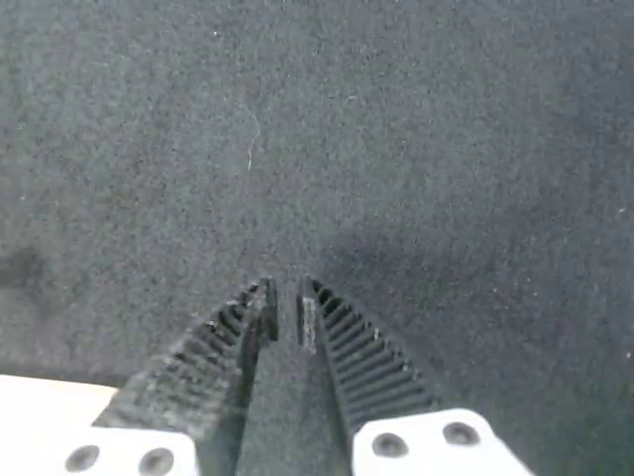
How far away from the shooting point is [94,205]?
15.4 cm

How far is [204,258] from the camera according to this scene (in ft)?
0.503

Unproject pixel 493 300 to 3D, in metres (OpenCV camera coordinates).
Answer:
(0.062, 0.024, 0.153)

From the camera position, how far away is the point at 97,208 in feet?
0.505

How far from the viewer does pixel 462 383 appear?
15.1cm

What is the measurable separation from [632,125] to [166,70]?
16.4cm

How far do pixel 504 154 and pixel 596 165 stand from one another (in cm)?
3.2

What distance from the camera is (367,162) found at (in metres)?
0.156

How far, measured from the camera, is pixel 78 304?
0.498 feet

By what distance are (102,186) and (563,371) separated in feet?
0.550

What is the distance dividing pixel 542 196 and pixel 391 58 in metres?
0.071

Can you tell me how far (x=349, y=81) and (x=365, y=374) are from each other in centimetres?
10.4

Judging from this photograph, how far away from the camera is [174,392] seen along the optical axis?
87 millimetres

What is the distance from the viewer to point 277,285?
0.153 m

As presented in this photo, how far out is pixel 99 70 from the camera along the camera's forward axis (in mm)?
157

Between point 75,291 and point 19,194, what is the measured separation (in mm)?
38

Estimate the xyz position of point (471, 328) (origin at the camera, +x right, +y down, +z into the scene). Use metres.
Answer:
(0.054, 0.033, 0.152)

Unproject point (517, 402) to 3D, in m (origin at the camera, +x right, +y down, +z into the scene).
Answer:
(0.069, 0.057, 0.151)
